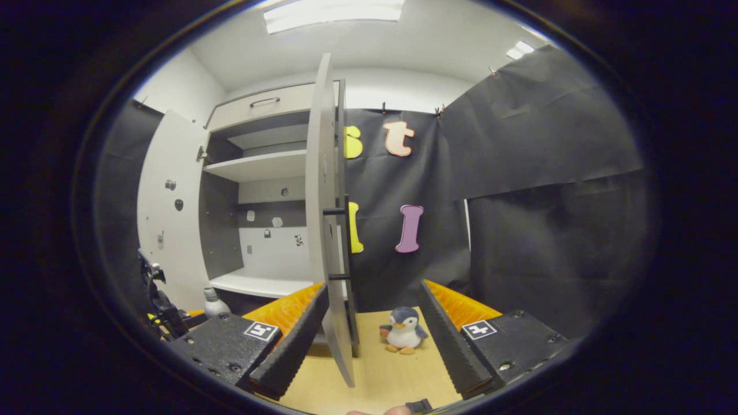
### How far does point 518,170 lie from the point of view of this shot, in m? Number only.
0.520

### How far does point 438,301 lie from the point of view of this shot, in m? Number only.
0.109

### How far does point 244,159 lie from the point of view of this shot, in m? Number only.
0.458

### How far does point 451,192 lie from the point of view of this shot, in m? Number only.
1.058

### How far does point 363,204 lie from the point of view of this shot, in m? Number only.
1.037

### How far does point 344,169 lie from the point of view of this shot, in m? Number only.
0.467

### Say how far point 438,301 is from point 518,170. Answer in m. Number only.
0.713

